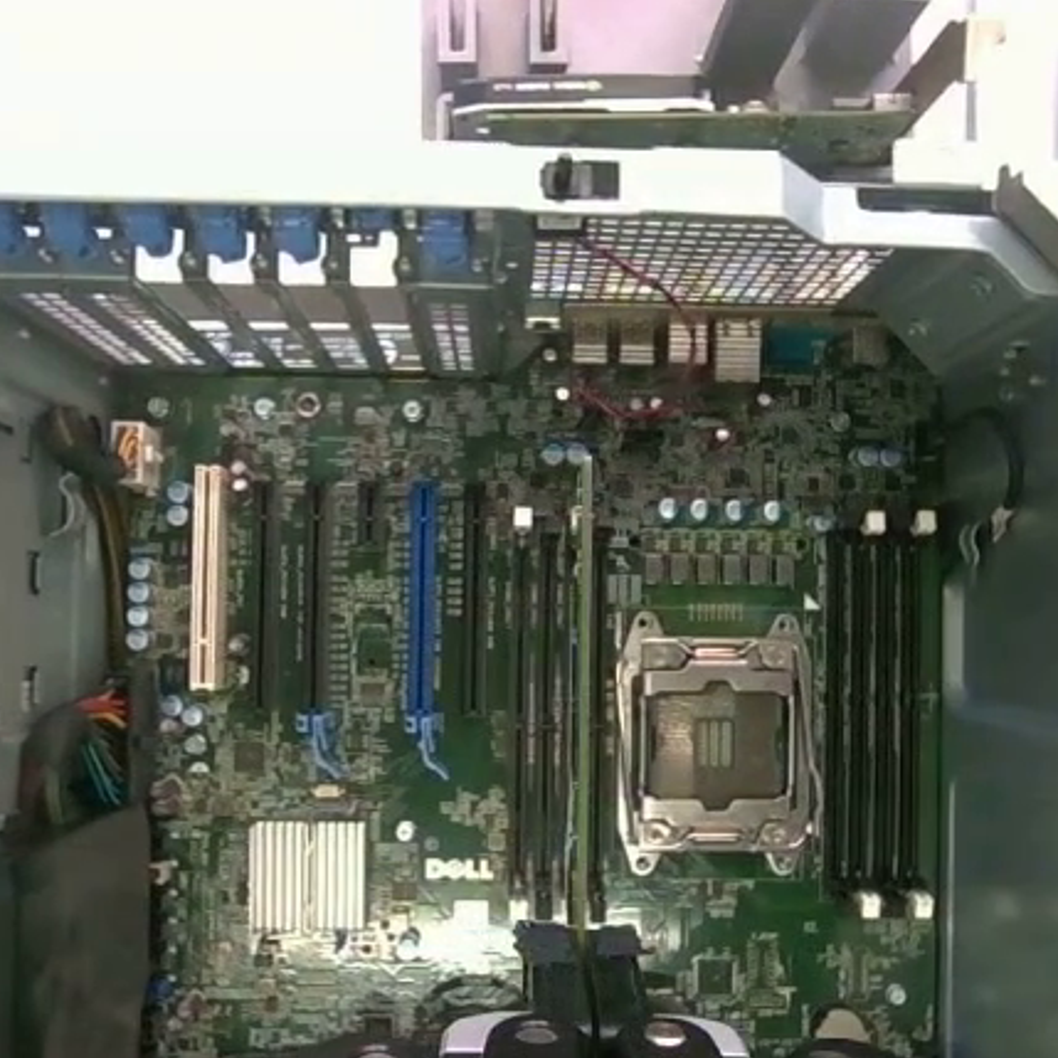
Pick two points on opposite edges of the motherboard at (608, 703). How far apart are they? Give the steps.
Physical size: about 30.3 cm
Opposite edges: (161, 728), (935, 685)
Size in pixels = sqrt((935 - 161)^2 + (728 - 685)^2) = 775 px
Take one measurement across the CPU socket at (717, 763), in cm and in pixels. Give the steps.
Physical size: about 8.3 cm
Opposite edges: (717, 639), (717, 852)
Size in pixels = 852 - 639 = 213 px
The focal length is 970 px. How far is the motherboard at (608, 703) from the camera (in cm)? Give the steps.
Distance from the camera = focal length * physical size / size in pixels = 970 * 30.3 / 775 = 37.9 cm
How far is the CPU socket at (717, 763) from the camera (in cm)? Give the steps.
Distance from the camera = focal length * physical size / size in pixels = 970 * 8.3 / 213 = 37.8 cm
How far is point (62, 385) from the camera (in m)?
0.338
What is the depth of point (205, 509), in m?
0.369
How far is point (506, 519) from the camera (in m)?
0.384
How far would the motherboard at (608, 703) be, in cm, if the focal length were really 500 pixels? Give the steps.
Distance from the camera = focal length * physical size / size in pixels = 500 * 30.3 / 775 = 19.5 cm
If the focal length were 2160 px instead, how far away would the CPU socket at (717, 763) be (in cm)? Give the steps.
Distance from the camera = focal length * physical size / size in pixels = 2160 * 8.3 / 213 = 84.2 cm
